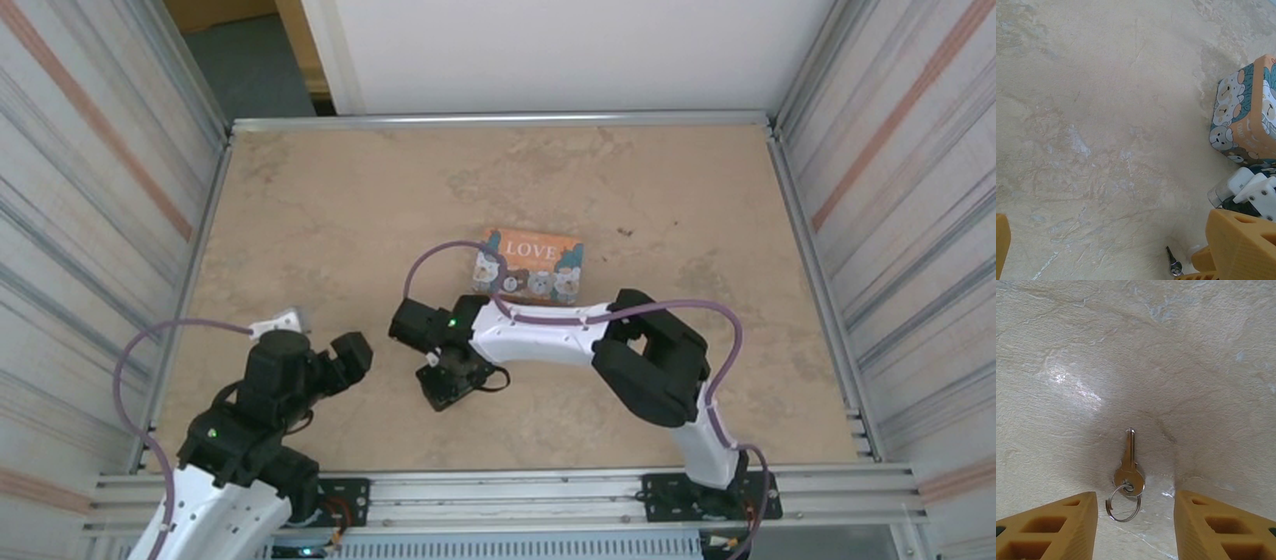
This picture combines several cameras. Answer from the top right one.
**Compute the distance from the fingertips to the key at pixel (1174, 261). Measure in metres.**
0.186m

